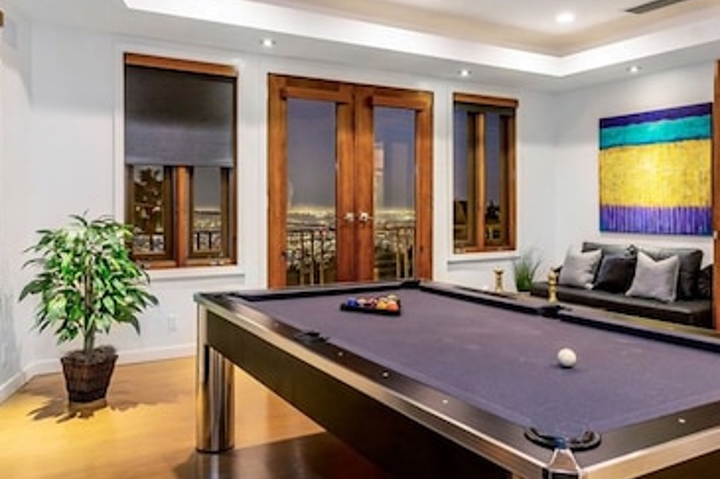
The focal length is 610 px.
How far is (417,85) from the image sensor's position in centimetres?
589

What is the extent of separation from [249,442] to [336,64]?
347cm

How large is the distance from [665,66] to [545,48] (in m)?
1.23

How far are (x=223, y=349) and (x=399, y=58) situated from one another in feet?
11.1

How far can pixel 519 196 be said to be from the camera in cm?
665

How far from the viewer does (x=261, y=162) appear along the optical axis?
5139 mm

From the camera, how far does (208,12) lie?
13.8ft

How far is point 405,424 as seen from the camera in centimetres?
149

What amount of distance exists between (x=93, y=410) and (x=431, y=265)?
3396 millimetres

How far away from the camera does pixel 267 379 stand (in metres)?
2.31

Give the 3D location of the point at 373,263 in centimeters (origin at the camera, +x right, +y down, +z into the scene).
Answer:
(14, 21, 577)

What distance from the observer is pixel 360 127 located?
5.61m

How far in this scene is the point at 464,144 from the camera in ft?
21.2

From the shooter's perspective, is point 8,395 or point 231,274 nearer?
point 8,395

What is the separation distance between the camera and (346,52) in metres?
5.04

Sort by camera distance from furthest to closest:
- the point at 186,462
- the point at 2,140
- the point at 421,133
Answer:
the point at 421,133 > the point at 2,140 > the point at 186,462

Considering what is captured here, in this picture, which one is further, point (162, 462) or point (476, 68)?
point (476, 68)

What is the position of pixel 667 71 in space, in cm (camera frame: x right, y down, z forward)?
(294, -161, 565)

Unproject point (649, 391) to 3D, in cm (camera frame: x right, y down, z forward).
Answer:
(75, 39, 157)

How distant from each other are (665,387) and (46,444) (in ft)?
9.63

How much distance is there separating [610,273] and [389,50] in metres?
2.89

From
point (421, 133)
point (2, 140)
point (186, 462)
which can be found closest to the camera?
point (186, 462)

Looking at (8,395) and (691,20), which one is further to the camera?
(691,20)
